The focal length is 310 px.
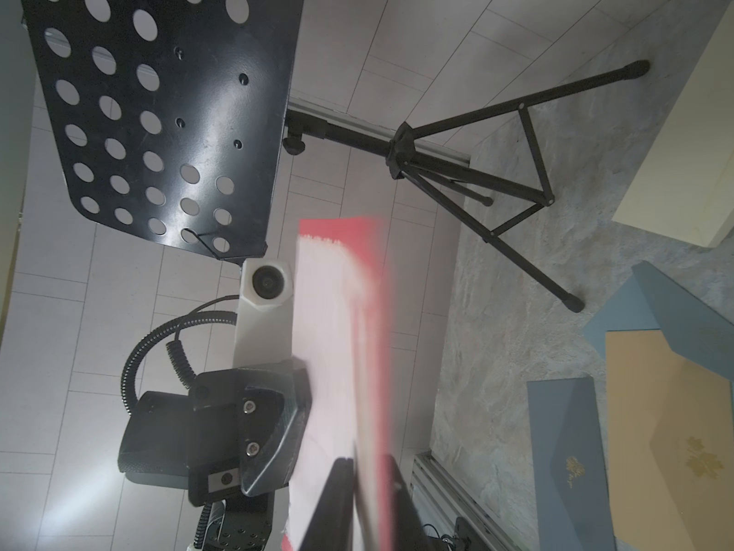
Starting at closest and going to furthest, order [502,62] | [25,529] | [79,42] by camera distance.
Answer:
[79,42], [502,62], [25,529]

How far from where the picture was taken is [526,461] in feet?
1.563

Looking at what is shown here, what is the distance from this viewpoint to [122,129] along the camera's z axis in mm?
375

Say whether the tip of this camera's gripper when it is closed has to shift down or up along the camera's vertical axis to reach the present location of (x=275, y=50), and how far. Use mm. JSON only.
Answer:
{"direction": "up", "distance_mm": 273}

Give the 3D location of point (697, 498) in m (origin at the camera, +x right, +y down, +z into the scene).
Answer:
(0.318, 0.199, 0.290)

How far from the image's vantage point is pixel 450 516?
612 millimetres

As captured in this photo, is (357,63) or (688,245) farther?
(357,63)

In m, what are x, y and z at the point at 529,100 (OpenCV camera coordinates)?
(0.214, -0.214, 0.423)

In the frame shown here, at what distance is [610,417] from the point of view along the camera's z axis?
37.6cm

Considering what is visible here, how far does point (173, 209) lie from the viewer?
0.425m

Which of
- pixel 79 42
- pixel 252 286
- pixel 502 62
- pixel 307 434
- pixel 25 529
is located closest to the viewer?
pixel 307 434

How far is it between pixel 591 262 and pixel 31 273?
101.4 cm

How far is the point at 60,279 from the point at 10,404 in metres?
0.251

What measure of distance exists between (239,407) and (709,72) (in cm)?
56.1

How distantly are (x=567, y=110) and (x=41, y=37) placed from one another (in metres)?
0.703

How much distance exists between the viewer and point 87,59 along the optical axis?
33.8 centimetres

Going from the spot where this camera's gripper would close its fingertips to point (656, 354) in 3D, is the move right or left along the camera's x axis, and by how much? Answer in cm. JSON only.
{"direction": "right", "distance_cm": 32.5}

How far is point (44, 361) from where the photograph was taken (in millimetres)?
615

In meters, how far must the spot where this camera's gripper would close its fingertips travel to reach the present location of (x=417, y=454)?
0.813

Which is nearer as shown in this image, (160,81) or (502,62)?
(160,81)

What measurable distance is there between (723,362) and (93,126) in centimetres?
71.3

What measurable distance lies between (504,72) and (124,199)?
0.631m

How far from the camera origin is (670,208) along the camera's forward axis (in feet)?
1.184

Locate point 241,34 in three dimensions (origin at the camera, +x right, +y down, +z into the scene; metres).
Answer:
(-0.129, -0.229, 0.327)

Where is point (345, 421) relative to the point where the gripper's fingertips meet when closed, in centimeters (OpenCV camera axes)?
(-0.7, -0.9, 1.2)

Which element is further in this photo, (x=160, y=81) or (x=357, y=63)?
(x=357, y=63)

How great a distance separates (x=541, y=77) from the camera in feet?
1.836
